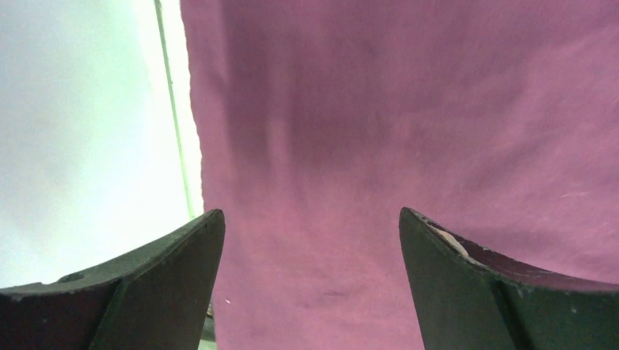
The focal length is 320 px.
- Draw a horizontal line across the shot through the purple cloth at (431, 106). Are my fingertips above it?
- no
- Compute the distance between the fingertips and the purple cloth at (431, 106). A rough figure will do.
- 3 inches
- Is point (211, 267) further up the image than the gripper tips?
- no
